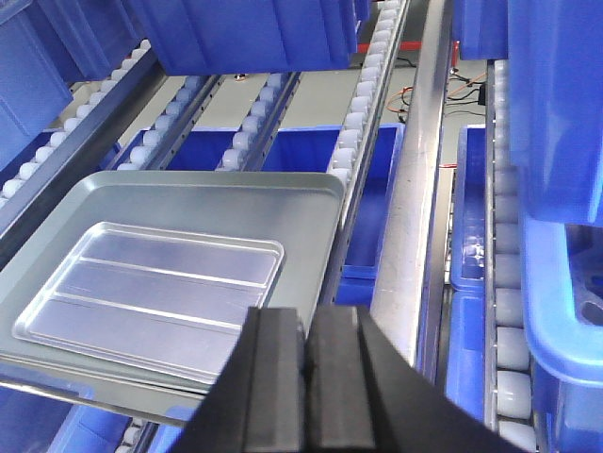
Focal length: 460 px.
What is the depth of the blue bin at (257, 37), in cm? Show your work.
Physical size ≈ 32.8 cm
Endpoints: (148, 37), (355, 37)
Size in pixels = 355 - 148 = 207 px
Distance = focal length × physical size / size in pixels = 460 × 32.8 / 207 = 72.9 cm
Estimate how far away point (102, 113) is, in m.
0.697
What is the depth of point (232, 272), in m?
0.447
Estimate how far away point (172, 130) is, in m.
0.698
